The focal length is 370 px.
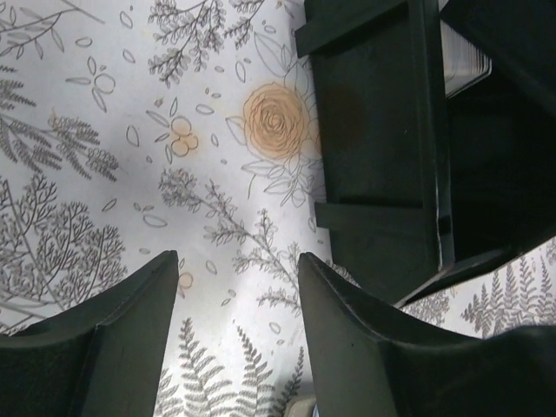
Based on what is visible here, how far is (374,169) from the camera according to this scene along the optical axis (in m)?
0.170

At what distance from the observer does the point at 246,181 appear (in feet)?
0.616

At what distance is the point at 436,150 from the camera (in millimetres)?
138

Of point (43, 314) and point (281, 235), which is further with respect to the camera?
point (281, 235)

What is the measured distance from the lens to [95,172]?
0.495 feet

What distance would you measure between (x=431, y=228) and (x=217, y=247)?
3.74 inches

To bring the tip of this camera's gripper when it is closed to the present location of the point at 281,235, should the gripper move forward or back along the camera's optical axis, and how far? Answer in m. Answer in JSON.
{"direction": "forward", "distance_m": 0.052}

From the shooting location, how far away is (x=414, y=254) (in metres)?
0.153

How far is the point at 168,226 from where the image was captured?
0.552 feet

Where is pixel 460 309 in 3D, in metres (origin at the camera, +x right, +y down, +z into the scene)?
(0.133, 0.074, 0.284)

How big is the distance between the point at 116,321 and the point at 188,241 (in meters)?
0.097

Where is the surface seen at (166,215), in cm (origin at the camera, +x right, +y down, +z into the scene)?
(-5.1, 0.3, 16.7)

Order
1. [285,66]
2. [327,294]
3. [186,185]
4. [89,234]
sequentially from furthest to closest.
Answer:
[285,66], [186,185], [89,234], [327,294]

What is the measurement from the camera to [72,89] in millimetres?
145

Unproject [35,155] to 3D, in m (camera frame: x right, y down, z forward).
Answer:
(-0.096, -0.021, 0.139)

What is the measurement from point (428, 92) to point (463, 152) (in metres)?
0.127

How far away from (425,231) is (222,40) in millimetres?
125

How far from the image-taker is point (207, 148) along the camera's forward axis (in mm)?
176

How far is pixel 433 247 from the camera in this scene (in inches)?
5.64

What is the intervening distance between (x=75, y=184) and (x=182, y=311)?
0.247 feet

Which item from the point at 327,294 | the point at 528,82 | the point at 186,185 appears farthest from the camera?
the point at 186,185

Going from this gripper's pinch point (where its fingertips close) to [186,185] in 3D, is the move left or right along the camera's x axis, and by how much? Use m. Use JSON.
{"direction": "left", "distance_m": 0.027}

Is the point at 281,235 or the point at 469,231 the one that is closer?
the point at 281,235

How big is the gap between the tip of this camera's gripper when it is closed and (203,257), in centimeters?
3.6

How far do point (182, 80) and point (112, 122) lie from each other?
0.038 metres

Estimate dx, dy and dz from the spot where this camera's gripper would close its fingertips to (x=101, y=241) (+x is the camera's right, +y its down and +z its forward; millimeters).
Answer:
(-60, -6, 5)

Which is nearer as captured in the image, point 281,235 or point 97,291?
point 97,291
